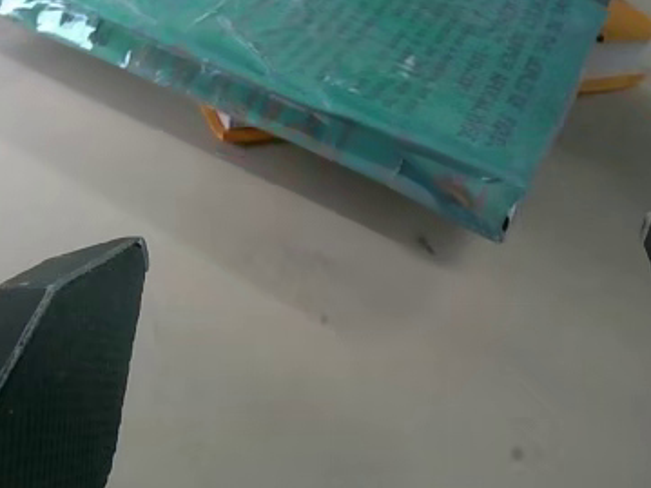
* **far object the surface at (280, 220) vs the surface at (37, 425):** the surface at (280, 220)
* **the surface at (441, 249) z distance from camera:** 24.8 cm
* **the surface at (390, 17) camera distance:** 25.2 cm
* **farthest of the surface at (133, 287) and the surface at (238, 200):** the surface at (238, 200)
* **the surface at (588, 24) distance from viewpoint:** 26.3 cm
